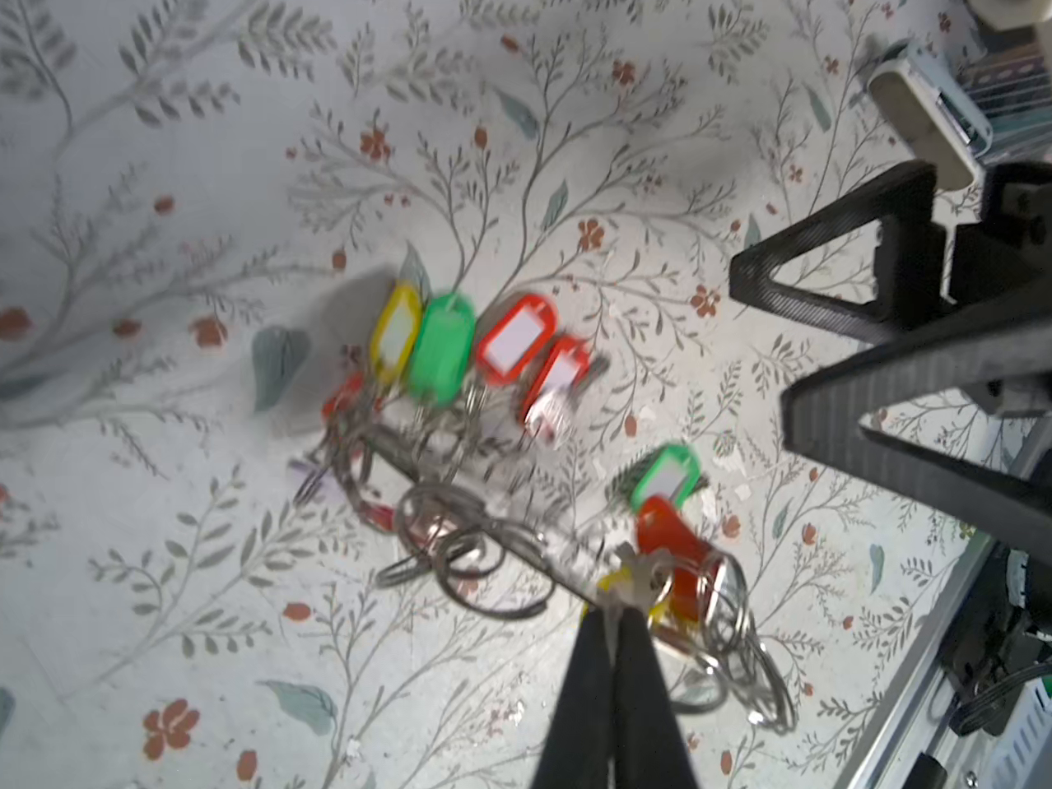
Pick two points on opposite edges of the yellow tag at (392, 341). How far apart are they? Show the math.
True size ~ 3.9 cm
Edge pixels: (378, 380), (413, 287)
Size in the image = sqrt((413 - 378)**2 + (380 - 287)**2) = 99 px
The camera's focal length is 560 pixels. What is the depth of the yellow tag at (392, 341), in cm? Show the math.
Depth = focal length * true size / size in the image = 560 * 3.9 / 99 = 22.1 cm
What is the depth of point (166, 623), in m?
0.195
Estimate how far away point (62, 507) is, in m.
0.187
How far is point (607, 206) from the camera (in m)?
0.292
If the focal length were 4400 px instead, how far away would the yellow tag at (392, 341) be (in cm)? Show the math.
Depth = focal length * true size / size in the image = 4400 * 3.9 / 99 = 173.3 cm
